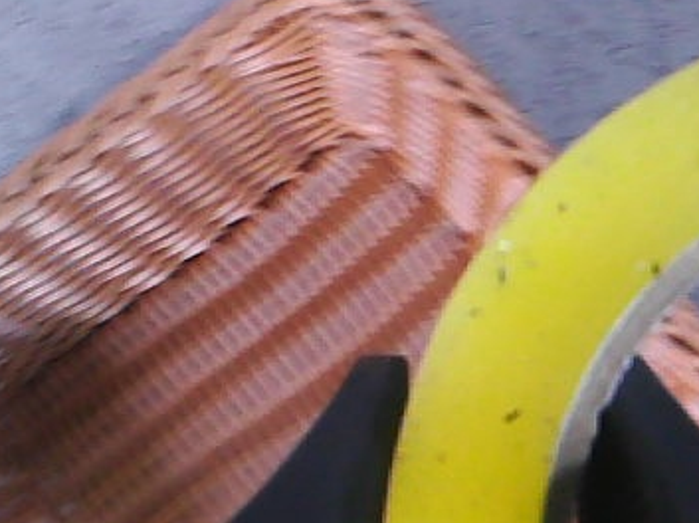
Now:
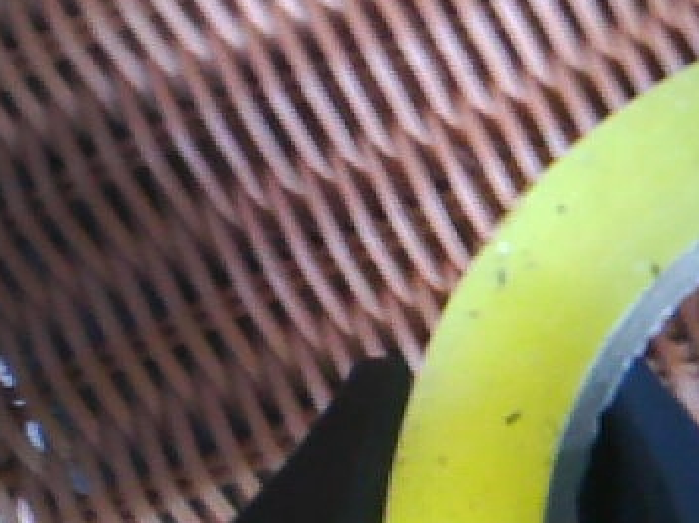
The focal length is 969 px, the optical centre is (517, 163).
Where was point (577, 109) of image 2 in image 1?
hidden
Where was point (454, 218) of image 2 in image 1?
out of view
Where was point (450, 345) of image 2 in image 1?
moved
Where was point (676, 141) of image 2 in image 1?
moved
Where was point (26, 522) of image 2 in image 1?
out of view
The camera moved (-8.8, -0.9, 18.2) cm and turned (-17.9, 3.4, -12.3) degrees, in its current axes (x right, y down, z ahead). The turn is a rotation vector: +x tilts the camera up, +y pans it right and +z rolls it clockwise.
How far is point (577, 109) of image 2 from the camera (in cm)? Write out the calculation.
Match in image 1: hidden, so can't triangulate
Depth by eye ≈ 15.5 cm
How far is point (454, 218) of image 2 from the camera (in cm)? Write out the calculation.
Match in image 1: out of view, so can't triangulate
Depth by eye ≈ 15.6 cm
